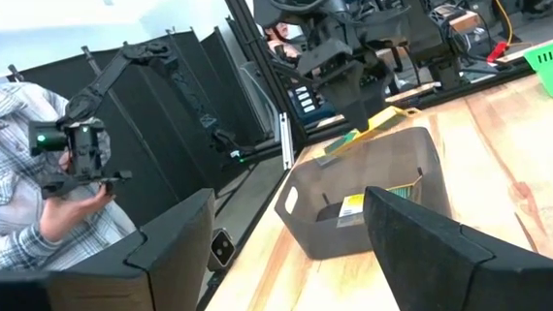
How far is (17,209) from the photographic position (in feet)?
1.816

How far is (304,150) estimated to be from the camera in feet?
2.566

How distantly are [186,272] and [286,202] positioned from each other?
1.191ft

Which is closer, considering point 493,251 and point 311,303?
point 493,251

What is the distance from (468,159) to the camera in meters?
0.440

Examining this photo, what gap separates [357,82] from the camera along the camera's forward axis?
0.357 meters

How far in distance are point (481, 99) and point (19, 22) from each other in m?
2.849

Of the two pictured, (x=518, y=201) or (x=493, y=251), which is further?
(x=518, y=201)

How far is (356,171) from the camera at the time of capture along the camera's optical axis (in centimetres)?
46.0

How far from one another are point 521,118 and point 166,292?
0.565 m

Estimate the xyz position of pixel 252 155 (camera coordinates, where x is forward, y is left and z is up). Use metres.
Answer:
(0.847, 0.064, 0.000)

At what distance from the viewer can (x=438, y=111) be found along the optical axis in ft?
2.075

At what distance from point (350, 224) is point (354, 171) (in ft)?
0.392

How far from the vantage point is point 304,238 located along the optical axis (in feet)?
1.257

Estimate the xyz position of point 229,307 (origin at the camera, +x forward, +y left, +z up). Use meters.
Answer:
(0.378, 0.057, -0.183)

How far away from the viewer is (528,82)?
0.574 metres

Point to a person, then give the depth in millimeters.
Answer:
(15,172), 558 millimeters

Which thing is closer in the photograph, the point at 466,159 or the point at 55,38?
the point at 466,159
